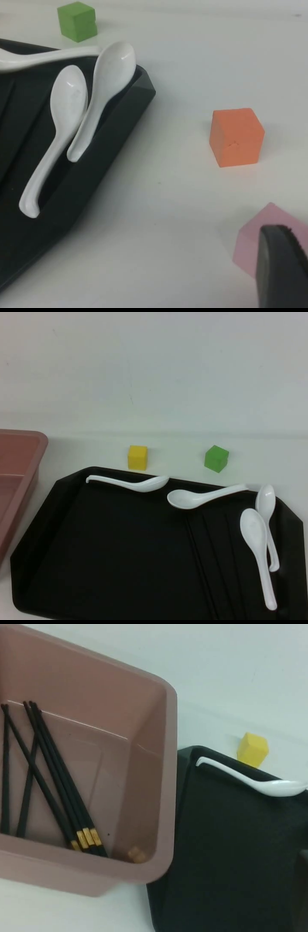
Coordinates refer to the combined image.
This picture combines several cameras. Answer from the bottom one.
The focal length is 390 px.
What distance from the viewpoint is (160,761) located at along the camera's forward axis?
1.264ft

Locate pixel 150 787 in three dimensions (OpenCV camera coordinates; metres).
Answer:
(-0.003, 0.010, 0.380)

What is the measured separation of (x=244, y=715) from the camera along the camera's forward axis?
695 mm

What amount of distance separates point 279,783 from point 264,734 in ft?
0.60

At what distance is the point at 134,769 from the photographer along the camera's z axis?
18.10 inches

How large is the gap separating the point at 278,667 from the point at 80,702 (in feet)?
1.12

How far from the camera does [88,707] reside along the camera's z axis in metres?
0.50

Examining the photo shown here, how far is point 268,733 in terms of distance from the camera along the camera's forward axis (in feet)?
2.31

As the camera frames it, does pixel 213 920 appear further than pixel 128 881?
Yes

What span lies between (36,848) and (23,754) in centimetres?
20.3

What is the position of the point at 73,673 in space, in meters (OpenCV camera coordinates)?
(-0.096, -0.126, 0.472)

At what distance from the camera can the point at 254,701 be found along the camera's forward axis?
678 millimetres

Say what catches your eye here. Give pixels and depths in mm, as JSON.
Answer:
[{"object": "bin", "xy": [168, 753], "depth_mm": 386}, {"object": "tray", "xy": [237, 847], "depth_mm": 451}]

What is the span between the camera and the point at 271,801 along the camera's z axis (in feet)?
1.77

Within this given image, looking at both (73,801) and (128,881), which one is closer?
(128,881)

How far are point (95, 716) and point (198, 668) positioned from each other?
219 mm

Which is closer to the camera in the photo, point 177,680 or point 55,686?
point 55,686

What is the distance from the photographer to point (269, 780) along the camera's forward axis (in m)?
0.56
